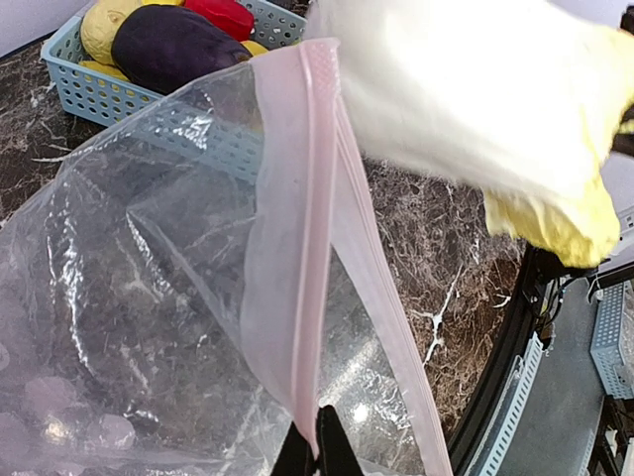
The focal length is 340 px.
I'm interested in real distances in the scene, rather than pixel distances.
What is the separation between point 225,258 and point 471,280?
1.122ft

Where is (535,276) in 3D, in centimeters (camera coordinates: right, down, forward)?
(40.2, 6.5, 50.9)

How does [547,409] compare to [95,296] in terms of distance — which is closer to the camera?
[95,296]

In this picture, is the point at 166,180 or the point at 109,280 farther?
the point at 166,180

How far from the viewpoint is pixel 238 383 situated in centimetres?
25.5

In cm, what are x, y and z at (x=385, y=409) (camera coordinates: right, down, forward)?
(7.7, 16.9, 30.5)

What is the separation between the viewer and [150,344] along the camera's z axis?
24.6 centimetres

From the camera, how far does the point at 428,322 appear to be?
37.9 cm

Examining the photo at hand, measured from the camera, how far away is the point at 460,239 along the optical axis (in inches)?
17.97

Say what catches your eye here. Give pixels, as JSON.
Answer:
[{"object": "zipper", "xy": [315, 227]}]

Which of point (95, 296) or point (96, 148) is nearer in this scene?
point (95, 296)

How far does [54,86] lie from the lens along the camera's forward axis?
0.275 metres

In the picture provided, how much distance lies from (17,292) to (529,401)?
2.188ft

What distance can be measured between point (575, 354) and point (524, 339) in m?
0.232

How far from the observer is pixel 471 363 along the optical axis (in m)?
0.388

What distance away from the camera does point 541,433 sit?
0.412 metres

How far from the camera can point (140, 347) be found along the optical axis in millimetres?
242

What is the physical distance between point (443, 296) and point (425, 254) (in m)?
0.058
